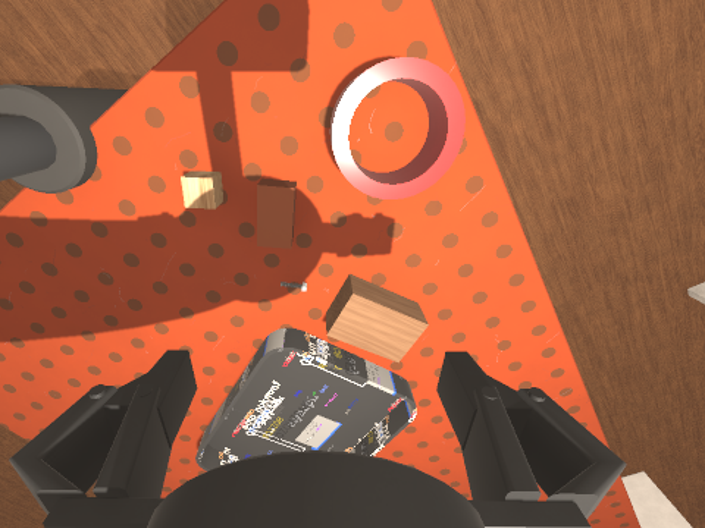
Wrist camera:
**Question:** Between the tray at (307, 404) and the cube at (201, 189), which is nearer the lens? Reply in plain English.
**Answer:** The cube is nearer.

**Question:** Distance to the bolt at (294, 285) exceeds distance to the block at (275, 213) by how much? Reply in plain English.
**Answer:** It's 6.1 centimetres deeper.

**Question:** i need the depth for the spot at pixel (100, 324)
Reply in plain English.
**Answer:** 35.6 centimetres from the camera.

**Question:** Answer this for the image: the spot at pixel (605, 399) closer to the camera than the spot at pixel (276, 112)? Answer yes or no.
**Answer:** no

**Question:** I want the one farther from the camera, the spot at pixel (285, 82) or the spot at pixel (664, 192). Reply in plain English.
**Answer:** The more distant is the spot at pixel (664, 192).

